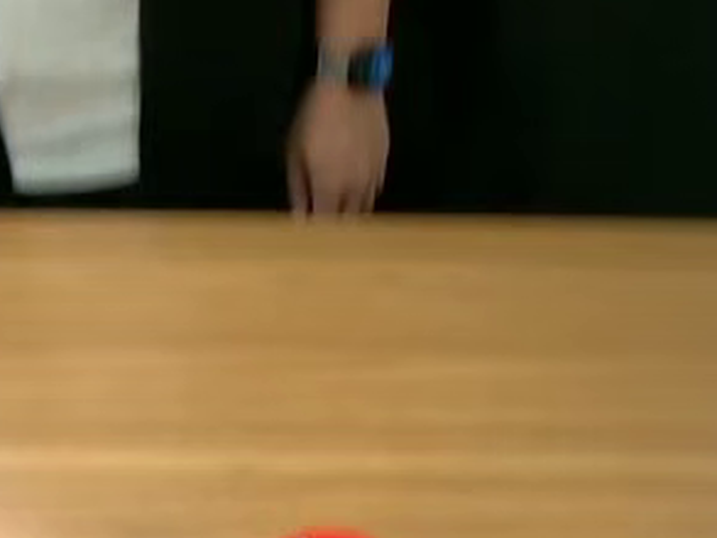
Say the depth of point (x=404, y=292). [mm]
652 millimeters
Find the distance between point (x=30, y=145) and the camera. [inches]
28.0 inches
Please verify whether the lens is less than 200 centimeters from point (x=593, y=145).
Yes
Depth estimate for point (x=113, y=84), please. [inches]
27.4 inches
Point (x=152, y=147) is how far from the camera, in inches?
29.2 inches
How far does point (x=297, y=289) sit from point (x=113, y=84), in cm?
20.4 centimeters
